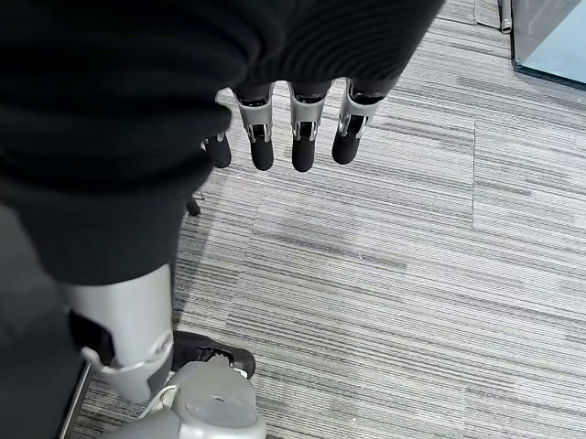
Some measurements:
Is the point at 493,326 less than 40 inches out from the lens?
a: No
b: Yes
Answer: b
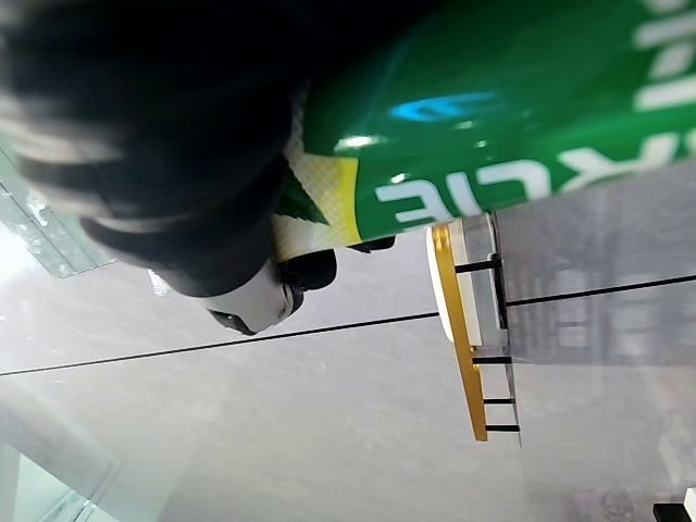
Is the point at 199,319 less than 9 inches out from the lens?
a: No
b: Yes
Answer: a
